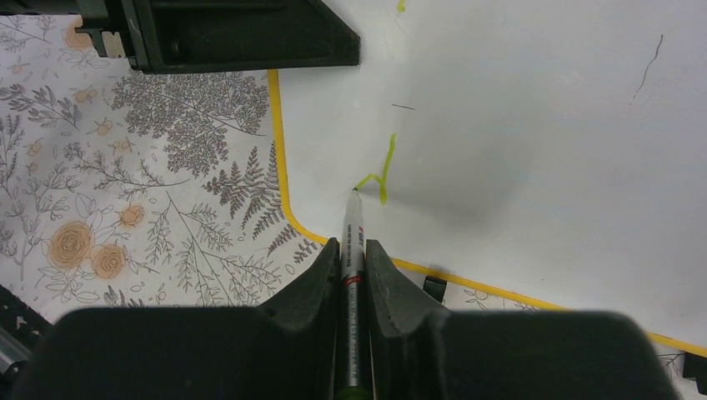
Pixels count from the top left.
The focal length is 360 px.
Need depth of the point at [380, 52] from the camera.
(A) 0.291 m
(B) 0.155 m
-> B
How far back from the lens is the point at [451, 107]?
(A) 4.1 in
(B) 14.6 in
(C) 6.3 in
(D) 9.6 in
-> C
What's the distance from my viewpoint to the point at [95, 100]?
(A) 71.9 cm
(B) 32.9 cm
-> B
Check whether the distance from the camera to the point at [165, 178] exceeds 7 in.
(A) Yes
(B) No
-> A
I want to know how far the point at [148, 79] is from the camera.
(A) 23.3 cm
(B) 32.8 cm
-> B
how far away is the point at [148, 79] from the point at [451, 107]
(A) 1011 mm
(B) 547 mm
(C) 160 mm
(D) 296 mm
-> D
